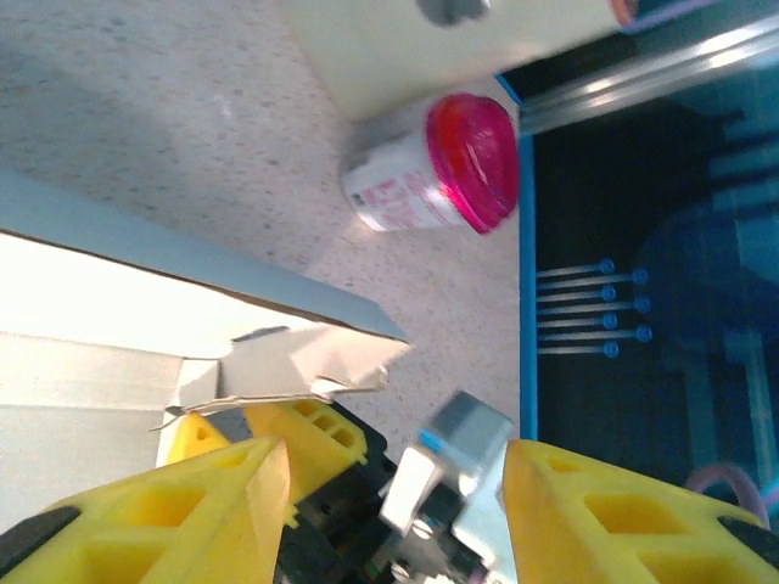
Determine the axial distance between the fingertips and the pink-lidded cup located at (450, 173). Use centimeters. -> 22.7 centimeters
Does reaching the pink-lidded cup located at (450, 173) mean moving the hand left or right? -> right
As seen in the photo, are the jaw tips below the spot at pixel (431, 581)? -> no
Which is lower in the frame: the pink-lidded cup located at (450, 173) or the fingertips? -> the fingertips
